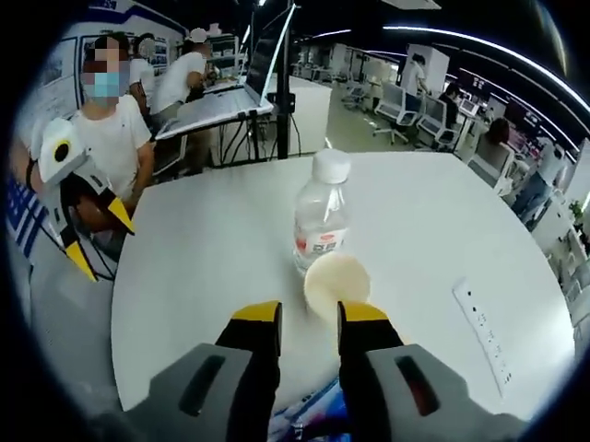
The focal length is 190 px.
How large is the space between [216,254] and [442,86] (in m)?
5.757

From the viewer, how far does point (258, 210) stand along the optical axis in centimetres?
35.0

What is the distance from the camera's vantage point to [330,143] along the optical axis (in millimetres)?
2344

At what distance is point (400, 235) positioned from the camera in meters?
0.326

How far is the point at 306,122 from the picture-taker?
1725mm

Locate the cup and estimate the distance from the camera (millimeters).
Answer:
[336,279], 197 millimeters

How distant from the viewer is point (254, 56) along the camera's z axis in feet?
1.368

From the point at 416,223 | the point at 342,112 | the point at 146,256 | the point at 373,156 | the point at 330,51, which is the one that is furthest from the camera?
the point at 330,51

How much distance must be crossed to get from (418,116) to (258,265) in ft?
10.007

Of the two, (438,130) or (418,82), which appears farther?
(418,82)

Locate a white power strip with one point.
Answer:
(484,333)

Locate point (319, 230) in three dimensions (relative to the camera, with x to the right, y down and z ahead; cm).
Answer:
(1.4, 1.4, 18.1)

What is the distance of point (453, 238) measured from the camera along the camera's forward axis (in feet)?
1.067

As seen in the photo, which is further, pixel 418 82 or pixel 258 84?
pixel 418 82

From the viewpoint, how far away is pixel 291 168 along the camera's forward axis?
458 mm

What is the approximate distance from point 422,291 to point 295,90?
1.726 m

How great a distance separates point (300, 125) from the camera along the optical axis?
1.721m

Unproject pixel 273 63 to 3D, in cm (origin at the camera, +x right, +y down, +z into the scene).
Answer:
(-6.0, -29.5, 28.7)

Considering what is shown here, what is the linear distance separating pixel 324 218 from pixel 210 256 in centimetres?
19.8
